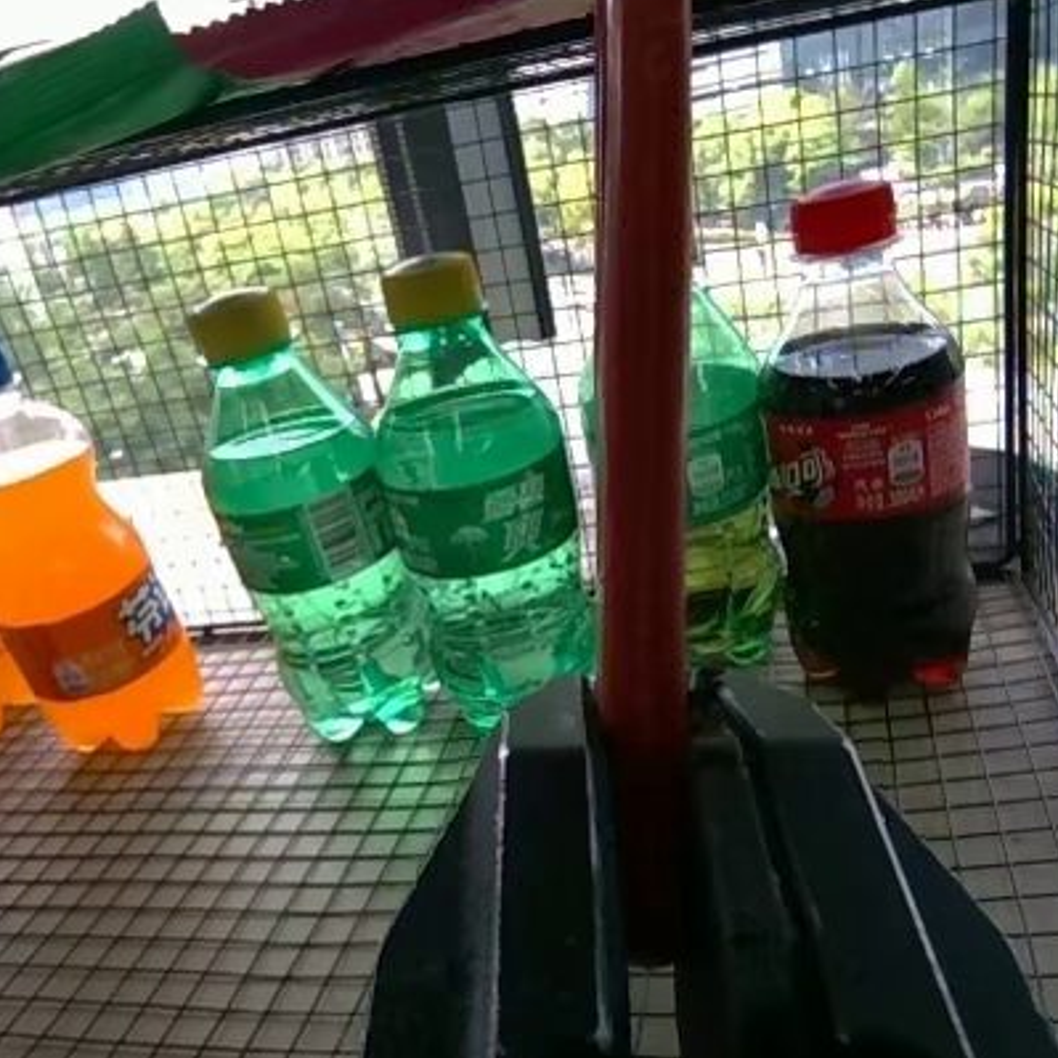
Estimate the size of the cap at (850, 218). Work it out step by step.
True size ≈ 2.9 cm
Opposite edges: (791, 218), (894, 218)
Size in pixels = 894 − 791 = 103 px
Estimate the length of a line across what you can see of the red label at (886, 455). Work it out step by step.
True size ≈ 5.7 cm
Opposite edges: (772, 477), (967, 441)
Size in pixels = √((967 − 772)² + (477 − 441)²) = 198 px
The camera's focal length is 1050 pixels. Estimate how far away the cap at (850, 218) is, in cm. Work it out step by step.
Depth = focal length × true size ÷ size in pixels = 1050 × 2.9 ÷ 103 = 29.6 cm
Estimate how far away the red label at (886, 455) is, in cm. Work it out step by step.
Depth = focal length × true size ÷ size in pixels = 1050 × 5.7 ÷ 198 = 30.2 cm
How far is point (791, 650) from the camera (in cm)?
36.8
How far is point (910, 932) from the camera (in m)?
0.063
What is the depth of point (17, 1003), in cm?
29.3
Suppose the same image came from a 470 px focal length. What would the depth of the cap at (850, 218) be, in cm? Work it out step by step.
Depth = focal length × true size ÷ size in pixels = 470 × 2.9 ÷ 103 = 13.2 cm
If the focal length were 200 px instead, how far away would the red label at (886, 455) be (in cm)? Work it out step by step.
Depth = focal length × true size ÷ size in pixels = 200 × 5.7 ÷ 198 = 5.8 cm
